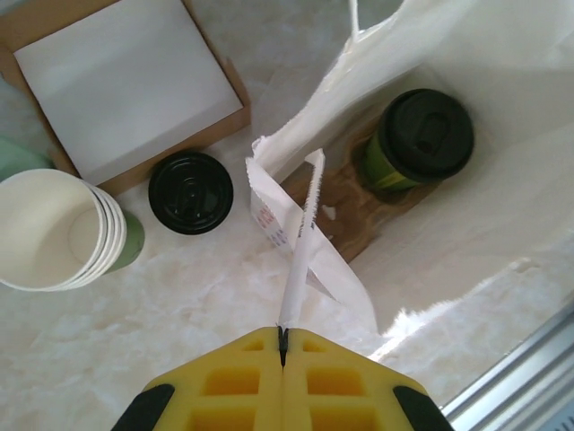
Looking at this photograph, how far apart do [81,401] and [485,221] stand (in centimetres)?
43.5

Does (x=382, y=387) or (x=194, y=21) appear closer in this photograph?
(x=382, y=387)

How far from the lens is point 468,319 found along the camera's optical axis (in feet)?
1.393

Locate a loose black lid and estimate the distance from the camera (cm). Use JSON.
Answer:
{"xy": [191, 190], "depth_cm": 39.3}

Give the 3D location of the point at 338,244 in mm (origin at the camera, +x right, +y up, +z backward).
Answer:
(63, -29, -390)

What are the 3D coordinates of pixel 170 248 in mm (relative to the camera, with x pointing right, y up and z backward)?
(-127, -34, -408)

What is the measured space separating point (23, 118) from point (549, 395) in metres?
0.708

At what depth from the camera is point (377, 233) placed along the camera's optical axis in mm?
390

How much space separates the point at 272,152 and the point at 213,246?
25.7cm

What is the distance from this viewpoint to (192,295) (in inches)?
15.92

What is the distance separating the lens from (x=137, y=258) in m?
0.404

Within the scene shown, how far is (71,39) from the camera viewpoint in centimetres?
40.8

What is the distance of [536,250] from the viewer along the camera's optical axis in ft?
0.524

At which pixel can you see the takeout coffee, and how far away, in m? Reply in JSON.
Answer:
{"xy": [421, 139], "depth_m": 0.310}

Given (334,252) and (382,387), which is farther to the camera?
(334,252)

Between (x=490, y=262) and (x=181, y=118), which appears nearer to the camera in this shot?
(x=490, y=262)

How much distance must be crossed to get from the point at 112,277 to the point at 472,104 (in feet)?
1.348

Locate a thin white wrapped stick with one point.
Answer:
(300, 257)

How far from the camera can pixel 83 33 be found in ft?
1.346

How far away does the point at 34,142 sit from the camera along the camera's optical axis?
1.336 feet
